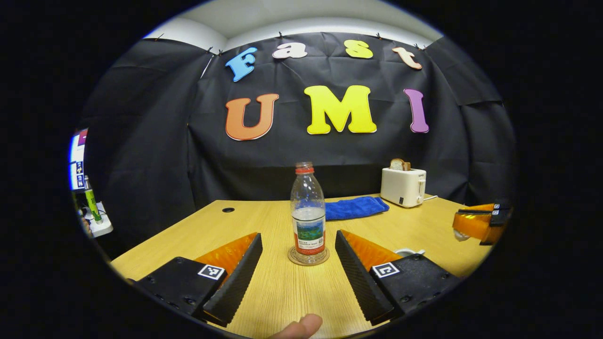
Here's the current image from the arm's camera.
Say the depth of the folded blue towel at (354, 207). (Unit: centimetres) Answer in JSON.
=> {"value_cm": 47.7}
Guess how far the surface at (219, 153) is from the lens. (Unit: centimetres) Answer in JSON.
=> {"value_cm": 66.7}
What's the z-distance of the white toaster at (403, 186) from the camera, in centimetres? Answer in JSON.
=> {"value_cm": 46.4}
Estimate depth: the round coaster at (308, 258). (Unit: centimetres) Answer in JSON.
=> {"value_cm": 24.5}
Tell me which of the table at (264, 221) and the surface at (338, 108) sits nearer to the lens. Answer in JSON.
=> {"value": "table at (264, 221)"}
